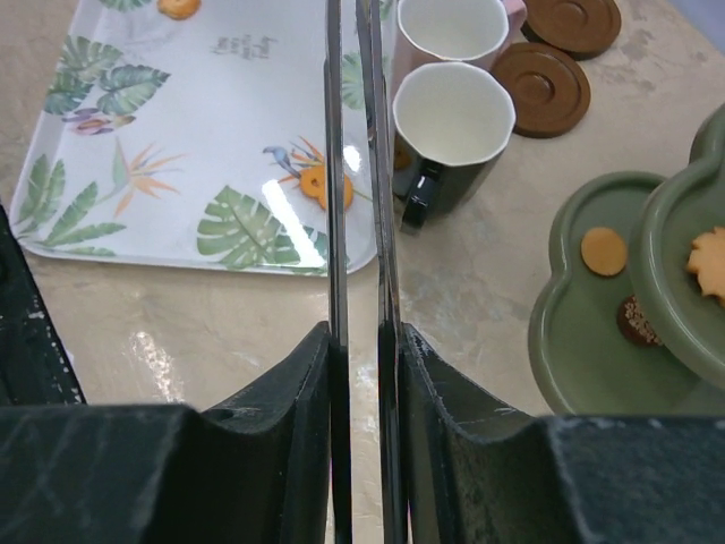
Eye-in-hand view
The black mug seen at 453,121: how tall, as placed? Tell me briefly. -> The black mug seen at 453,121 stands 111 mm high.
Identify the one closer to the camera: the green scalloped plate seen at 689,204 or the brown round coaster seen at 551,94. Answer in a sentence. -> When the green scalloped plate seen at 689,204 and the brown round coaster seen at 551,94 are compared by distance to the camera, the closer is the green scalloped plate.
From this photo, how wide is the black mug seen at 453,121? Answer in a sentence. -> The real-world width of the black mug seen at 453,121 is close to 71 mm.
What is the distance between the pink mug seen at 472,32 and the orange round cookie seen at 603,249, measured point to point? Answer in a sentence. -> The distance of the pink mug seen at 472,32 from the orange round cookie seen at 603,249 is about 212 mm.
